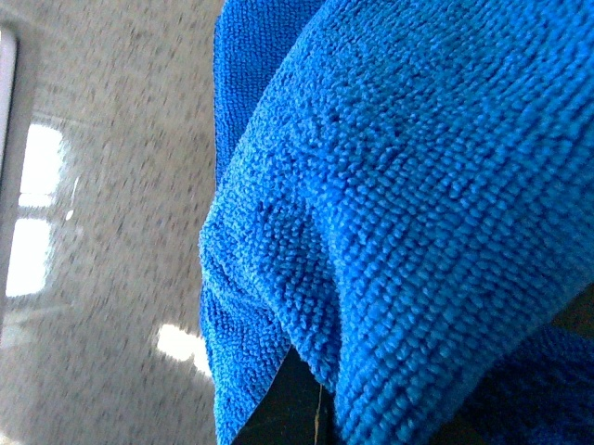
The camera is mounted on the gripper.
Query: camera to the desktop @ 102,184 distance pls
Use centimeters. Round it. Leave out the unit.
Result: 21
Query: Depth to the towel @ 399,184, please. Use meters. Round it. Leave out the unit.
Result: 0.06
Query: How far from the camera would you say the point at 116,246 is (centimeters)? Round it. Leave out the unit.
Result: 20
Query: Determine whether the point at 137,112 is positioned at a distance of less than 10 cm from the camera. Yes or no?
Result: no
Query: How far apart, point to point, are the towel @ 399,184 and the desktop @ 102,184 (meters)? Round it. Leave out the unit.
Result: 0.19
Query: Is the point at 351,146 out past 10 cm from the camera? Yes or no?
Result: no
